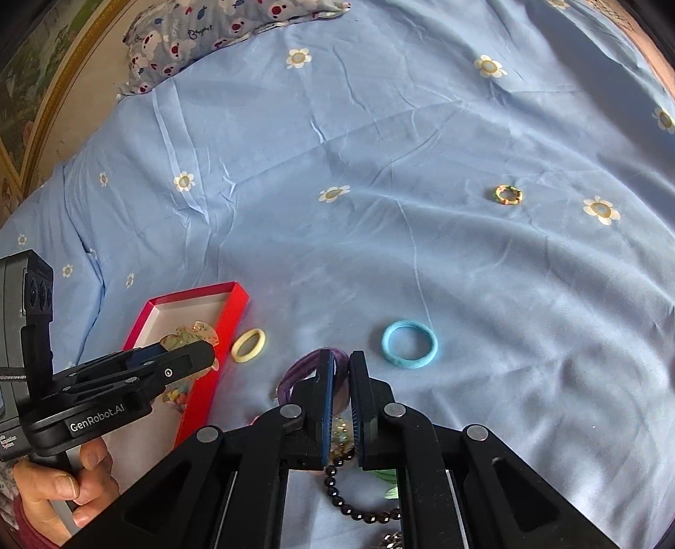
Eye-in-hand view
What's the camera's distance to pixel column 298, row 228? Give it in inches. 13.3 in
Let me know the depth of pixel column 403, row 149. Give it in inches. 13.6 in
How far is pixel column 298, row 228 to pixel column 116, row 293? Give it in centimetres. 63.7 cm
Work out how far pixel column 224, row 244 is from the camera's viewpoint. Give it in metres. 0.402 m
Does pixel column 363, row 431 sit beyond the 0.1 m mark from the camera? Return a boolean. false
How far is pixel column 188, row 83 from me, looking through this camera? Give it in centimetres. 40.0 cm
